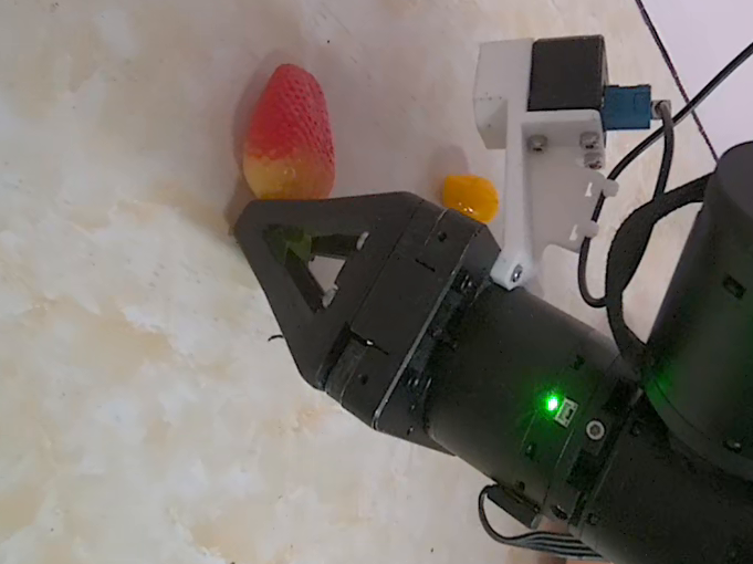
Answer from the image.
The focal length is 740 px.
**Give me the longest visible dimension of the strawberry at pixel (290, 159). Give it in inches. Round it.**
2 inches

**How far away does the strawberry at pixel (290, 159) sit from the point where this was shot?
A) 5 inches
B) 11 inches
C) 22 inches
D) 3 inches**
B

**Would a ruler show the strawberry at pixel (290, 159) as wider than 2 inches?
A) No
B) Yes**
A

